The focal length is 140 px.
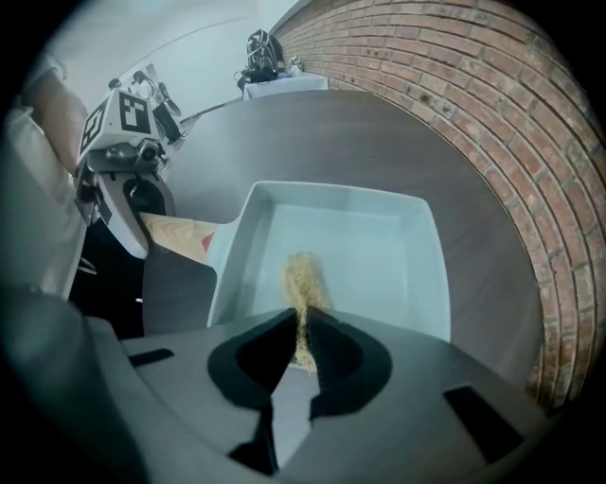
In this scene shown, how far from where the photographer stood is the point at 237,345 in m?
0.054

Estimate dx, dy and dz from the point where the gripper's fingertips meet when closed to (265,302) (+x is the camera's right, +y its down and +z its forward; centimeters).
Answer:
(-2.7, 1.0, 2.2)

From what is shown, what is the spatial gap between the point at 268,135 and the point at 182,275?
301mm

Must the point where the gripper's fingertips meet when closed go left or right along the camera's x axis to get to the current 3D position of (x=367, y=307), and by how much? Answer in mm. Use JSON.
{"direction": "right", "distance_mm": 71}

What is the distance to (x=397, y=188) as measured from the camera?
0.188 m

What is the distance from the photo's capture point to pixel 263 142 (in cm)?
25.2

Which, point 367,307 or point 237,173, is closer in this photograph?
point 367,307

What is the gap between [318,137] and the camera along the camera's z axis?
251mm

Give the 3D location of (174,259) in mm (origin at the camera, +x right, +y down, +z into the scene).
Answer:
(-169, 29, 154)

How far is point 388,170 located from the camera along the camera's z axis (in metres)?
0.206

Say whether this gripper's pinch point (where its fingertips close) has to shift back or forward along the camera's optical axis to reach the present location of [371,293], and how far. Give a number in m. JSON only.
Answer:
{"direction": "forward", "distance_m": 0.021}

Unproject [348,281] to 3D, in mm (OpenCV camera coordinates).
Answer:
(47, 43, 135)

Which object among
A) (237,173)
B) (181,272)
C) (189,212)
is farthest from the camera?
(237,173)

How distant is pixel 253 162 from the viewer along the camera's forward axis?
224 millimetres

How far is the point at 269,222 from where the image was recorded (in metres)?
0.167

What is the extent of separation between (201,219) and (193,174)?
0.128 meters

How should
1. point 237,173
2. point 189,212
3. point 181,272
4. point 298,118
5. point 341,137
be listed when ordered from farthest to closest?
point 298,118, point 341,137, point 237,173, point 189,212, point 181,272

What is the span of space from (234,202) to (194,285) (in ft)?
0.391

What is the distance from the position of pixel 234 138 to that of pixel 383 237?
357 millimetres

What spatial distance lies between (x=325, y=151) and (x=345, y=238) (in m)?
0.170

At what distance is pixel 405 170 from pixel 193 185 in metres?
0.377

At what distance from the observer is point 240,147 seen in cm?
24.9

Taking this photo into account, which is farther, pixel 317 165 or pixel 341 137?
pixel 341 137

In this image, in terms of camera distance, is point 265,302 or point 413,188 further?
point 413,188

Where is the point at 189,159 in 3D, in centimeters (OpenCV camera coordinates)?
(-25.5, -18.1, 25.5)

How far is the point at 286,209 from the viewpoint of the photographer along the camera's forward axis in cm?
17.1

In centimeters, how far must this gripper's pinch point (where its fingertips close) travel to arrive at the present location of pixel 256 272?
5.6
